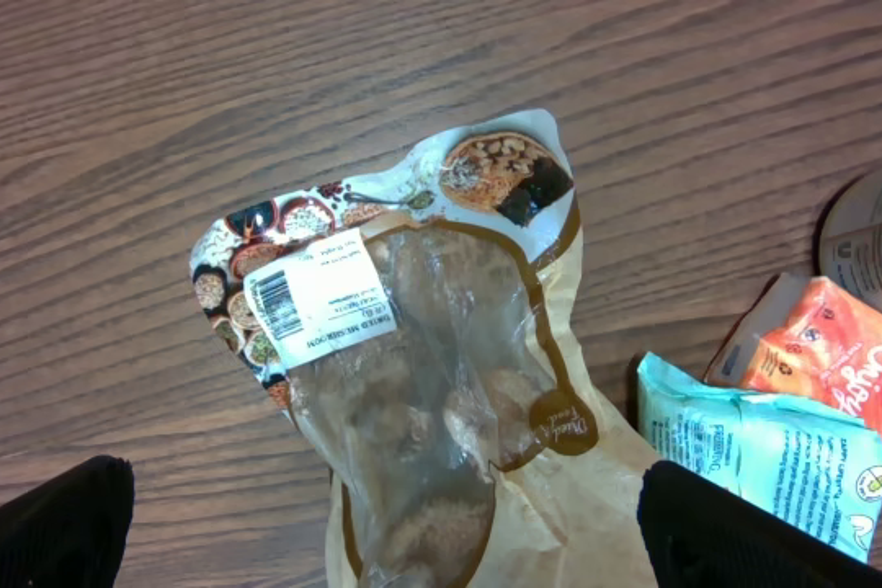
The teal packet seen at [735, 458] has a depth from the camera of 17.3 centimetres.
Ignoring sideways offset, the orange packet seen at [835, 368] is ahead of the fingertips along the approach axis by 8.0 centimetres.
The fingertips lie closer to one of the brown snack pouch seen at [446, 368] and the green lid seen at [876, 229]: the brown snack pouch.
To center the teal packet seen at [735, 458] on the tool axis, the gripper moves 11.4 centimetres to the right and 5.1 centimetres down.
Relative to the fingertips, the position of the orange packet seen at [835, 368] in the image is higher.
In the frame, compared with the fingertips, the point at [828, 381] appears higher.
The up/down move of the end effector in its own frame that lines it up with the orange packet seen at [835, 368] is 2.6 centimetres down.
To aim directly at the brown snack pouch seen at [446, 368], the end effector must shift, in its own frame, down.
